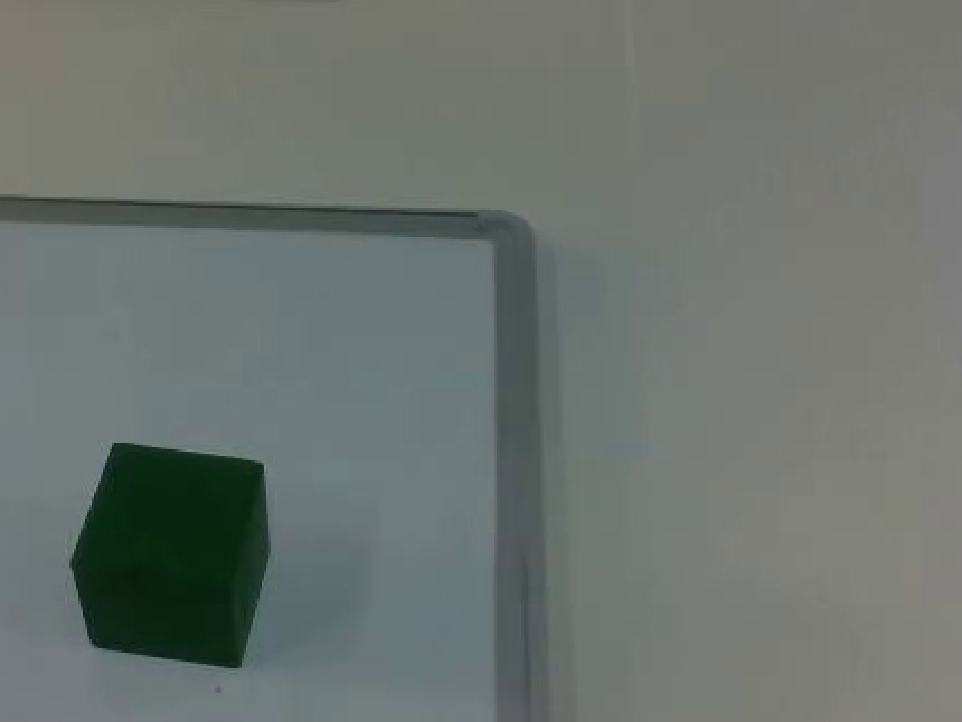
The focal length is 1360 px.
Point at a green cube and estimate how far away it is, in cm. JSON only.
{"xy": [171, 553], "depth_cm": 39.8}
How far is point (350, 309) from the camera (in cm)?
54.2
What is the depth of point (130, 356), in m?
0.53
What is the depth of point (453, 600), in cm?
44.6
